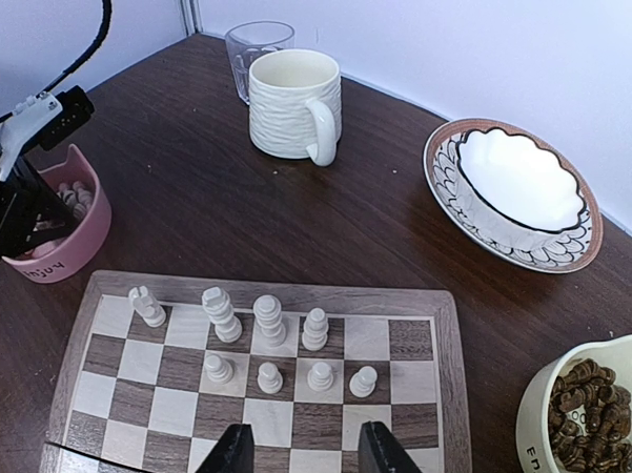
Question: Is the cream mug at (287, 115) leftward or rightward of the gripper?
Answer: left

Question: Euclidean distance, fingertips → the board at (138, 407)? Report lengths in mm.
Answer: 162 mm

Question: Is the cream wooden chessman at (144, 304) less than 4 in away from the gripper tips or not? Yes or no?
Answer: no

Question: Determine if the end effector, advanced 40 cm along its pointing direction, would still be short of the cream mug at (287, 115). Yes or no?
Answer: no

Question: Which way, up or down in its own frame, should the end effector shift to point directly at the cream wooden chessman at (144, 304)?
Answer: down

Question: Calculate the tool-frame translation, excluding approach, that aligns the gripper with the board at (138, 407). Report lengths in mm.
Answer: left: 108 mm and down: 89 mm

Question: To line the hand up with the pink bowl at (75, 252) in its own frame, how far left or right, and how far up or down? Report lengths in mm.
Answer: left: 203 mm and down: 26 mm

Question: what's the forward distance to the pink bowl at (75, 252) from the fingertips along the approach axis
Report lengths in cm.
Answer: 18.8 cm

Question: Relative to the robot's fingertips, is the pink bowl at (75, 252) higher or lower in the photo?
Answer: higher

